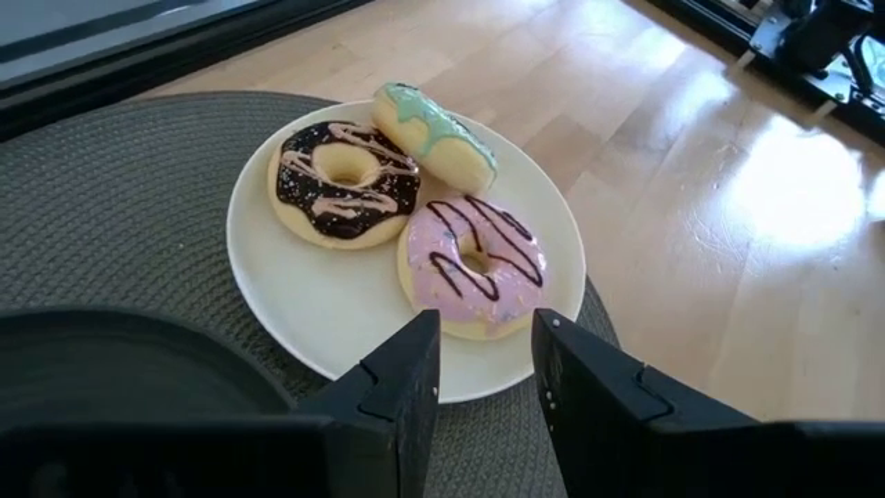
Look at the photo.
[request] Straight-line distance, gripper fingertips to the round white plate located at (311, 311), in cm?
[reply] It measures 12.8 cm.
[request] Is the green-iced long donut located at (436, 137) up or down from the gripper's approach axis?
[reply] Move the gripper up.
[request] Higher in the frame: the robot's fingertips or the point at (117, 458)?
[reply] In the frame, the robot's fingertips appear higher than the point at (117, 458).
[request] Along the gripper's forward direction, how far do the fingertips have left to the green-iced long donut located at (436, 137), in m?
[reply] 0.133 m more.
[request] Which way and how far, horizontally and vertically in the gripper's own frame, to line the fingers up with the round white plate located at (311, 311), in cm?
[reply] Move the gripper 7.5 cm left and 4.4 cm down.
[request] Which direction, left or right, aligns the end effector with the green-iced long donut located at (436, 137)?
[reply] My answer: left.
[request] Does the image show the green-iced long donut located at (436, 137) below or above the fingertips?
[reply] In the image, the green-iced long donut located at (436, 137) is above the fingertips.
